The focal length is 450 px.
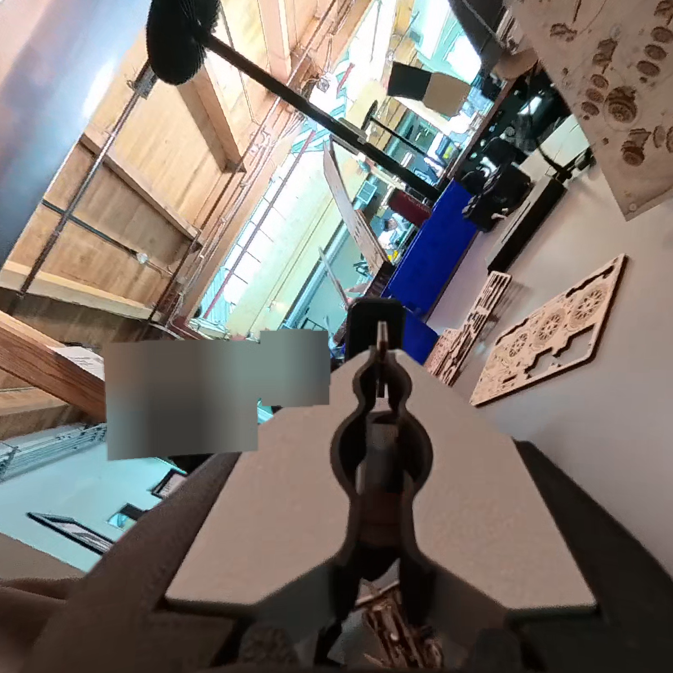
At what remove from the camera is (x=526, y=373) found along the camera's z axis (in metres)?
0.343

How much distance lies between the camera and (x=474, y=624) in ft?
0.200

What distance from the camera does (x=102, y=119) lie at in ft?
13.370

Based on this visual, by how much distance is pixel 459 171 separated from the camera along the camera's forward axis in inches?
125.27

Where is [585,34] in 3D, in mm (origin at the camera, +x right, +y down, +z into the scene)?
(152, -174, 279)

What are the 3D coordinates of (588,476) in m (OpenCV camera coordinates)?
(0.130, 0.073, 0.209)

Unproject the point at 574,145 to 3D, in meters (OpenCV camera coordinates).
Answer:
(0.326, -0.246, 0.612)

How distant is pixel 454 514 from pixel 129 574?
0.051 m

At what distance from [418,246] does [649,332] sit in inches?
30.95

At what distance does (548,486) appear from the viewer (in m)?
0.076

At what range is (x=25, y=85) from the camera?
2.428 m

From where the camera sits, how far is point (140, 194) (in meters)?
5.295

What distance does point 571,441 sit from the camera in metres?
0.239

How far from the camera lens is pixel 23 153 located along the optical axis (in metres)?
2.407
